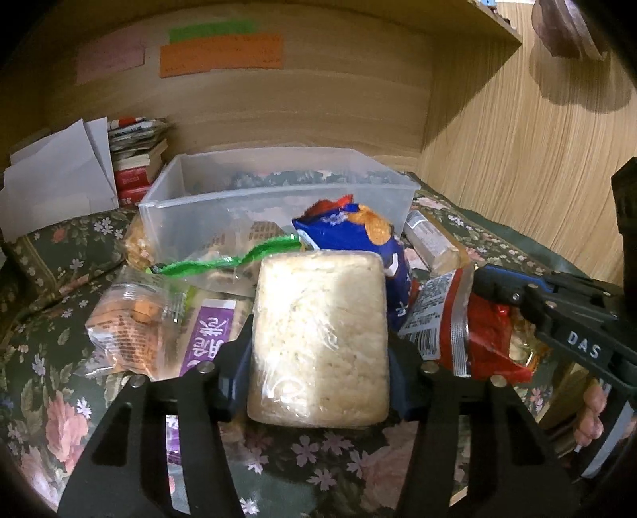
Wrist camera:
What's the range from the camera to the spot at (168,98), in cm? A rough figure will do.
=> around 28 cm
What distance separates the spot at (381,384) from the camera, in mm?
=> around 81 mm
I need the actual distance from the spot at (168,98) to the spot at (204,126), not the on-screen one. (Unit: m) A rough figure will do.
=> around 0.09 m
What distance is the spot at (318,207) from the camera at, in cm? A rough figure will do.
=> around 15 cm
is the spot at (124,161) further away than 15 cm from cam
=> yep
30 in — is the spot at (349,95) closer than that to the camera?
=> yep
